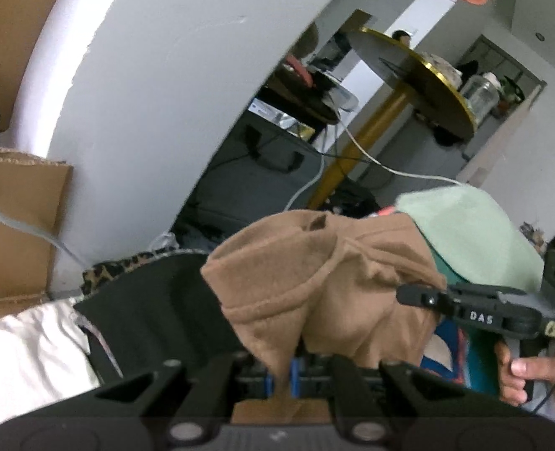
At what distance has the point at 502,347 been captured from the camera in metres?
0.236

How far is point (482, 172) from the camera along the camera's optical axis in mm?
1847

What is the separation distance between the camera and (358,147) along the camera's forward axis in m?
1.018

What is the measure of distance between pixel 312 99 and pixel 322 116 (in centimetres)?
5.7

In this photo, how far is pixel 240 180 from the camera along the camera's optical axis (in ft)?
2.333

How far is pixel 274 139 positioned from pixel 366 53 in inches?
23.92

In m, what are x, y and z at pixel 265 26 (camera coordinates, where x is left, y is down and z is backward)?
(0.014, -0.235, -0.308)

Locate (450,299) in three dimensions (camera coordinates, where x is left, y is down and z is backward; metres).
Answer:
(-0.157, 0.062, -0.243)

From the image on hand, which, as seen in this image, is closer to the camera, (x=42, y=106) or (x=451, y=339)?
(x=42, y=106)

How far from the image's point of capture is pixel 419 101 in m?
1.014

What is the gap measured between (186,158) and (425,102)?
3.053 feet

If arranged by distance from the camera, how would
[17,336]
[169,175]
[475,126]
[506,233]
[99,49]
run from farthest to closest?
[475,126] → [169,175] → [506,233] → [17,336] → [99,49]

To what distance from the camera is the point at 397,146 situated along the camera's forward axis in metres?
2.507

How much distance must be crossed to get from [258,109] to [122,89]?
1.750 feet

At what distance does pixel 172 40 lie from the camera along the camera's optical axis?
25.5 centimetres

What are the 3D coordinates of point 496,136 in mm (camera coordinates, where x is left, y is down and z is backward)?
(-1466, -662, -1662)

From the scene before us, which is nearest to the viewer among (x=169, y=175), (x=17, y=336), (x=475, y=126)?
(x=17, y=336)

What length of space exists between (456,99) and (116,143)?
0.828 m

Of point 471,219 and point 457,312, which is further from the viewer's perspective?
point 471,219

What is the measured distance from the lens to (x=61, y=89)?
0.224 metres

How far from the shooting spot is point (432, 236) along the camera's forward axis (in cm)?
33.1

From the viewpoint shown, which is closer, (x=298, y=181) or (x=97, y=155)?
(x=97, y=155)

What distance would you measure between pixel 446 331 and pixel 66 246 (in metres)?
0.481
